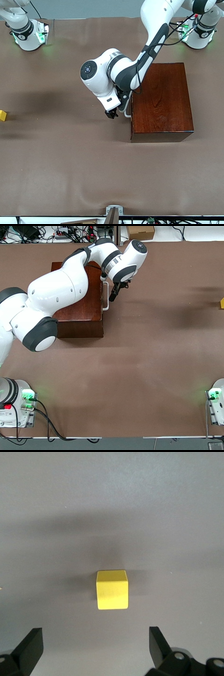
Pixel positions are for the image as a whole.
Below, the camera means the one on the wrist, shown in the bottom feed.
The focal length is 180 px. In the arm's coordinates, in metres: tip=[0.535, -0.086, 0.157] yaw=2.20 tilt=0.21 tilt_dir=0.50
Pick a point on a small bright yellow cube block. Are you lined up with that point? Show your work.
Small bright yellow cube block: pixel (112, 590)
Where the gripper would land: (102, 573)
Gap right in the image ≈ 0.017 m
Gap up in the image ≈ -0.020 m
Image right, in the arm's axes = (cos(yaw), sin(yaw)) = (cos(2.20), sin(2.20)) = (-0.589, 0.808)
Image up, in the arm's axes = (-sin(yaw), cos(yaw)) = (-0.808, -0.589)
Move = gap right * image right + gap up * image up = 0.017 * (-0.589, 0.808) + (-0.020) * (-0.808, -0.589) = (0.006, 0.026) m
Goal = tip + move = (0.535, -0.086) + (0.006, 0.026) = (0.541, -0.060) m
Distance to move = sqrt(0.006^2 + 0.026^2) = 0.027 m
Lined up (within 0.02 m)? 0.027 >= 0.02, so no
